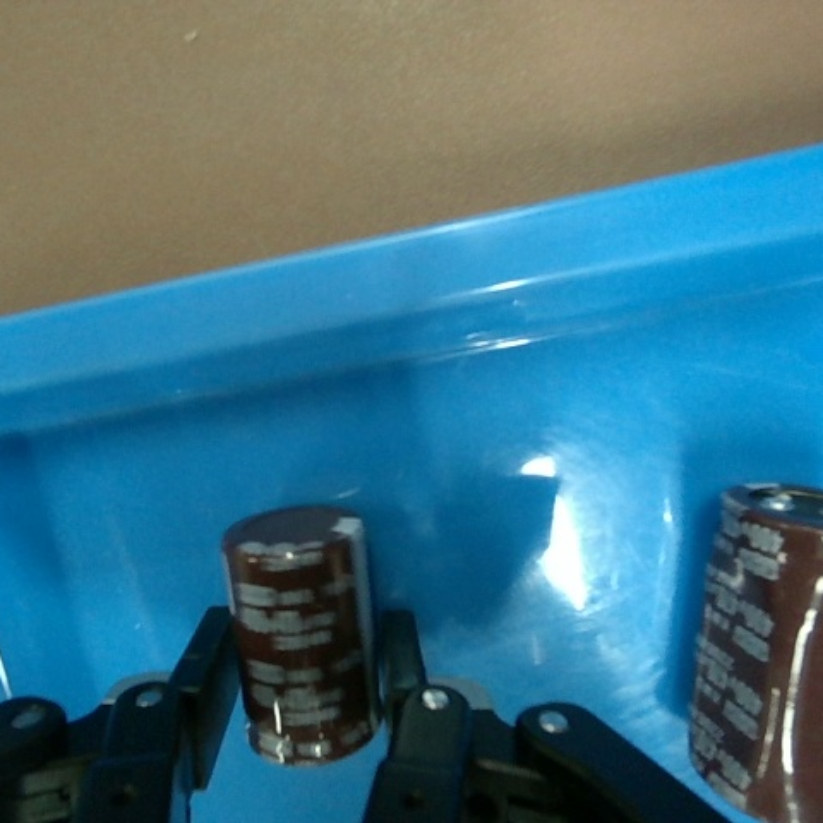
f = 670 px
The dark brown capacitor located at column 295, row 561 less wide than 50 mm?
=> Yes
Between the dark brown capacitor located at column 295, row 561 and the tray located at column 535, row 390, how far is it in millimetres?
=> Around 62 mm
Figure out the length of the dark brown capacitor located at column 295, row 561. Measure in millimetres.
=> Around 52 mm
